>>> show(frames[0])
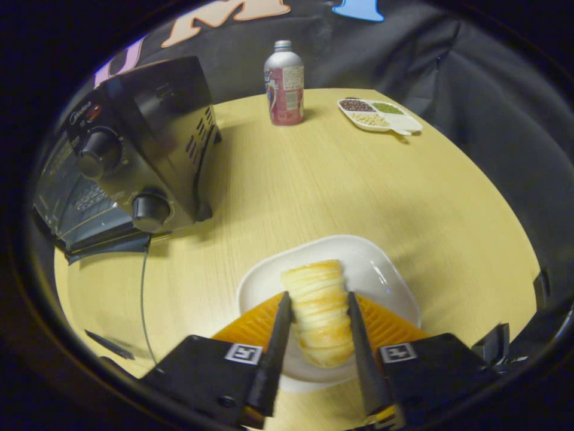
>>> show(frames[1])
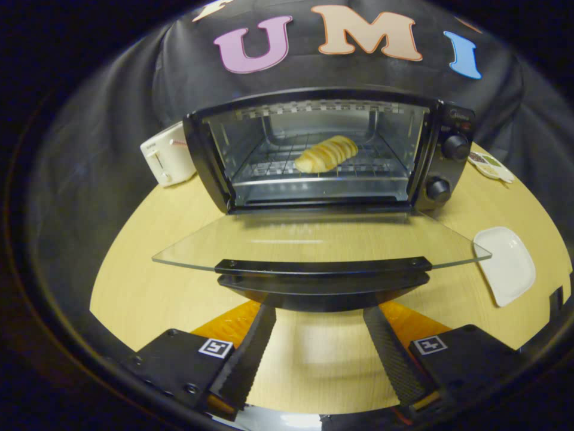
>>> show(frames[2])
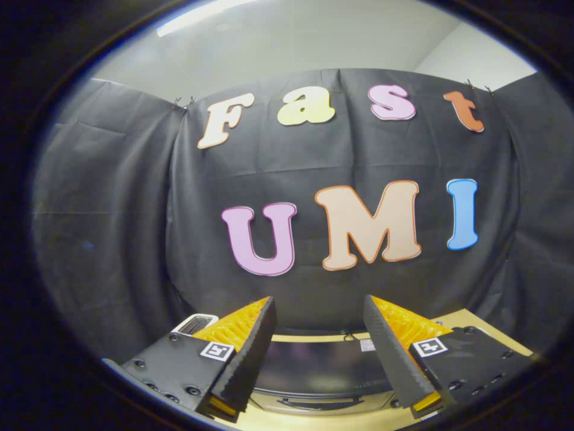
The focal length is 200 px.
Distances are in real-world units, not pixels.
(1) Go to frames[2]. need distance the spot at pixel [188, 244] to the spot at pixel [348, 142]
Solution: 80.4cm
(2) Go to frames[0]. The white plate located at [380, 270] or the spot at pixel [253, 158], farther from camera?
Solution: the spot at pixel [253, 158]
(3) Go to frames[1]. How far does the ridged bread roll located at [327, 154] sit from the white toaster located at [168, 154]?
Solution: 38.7cm
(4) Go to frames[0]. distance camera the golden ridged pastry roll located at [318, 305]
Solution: 12.4cm
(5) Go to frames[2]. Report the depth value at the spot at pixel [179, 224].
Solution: 79.7cm
